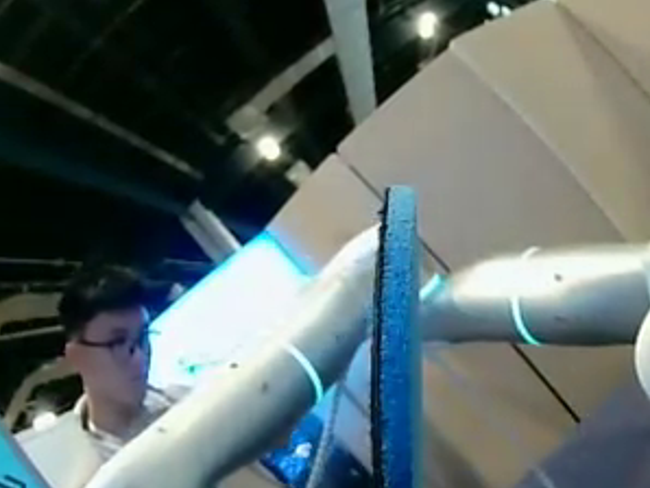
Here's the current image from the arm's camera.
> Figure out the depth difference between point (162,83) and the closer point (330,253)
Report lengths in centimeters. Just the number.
254
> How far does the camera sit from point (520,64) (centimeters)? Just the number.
181
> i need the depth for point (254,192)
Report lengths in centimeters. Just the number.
666
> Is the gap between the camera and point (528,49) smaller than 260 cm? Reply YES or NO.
YES
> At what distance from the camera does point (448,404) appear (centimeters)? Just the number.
194
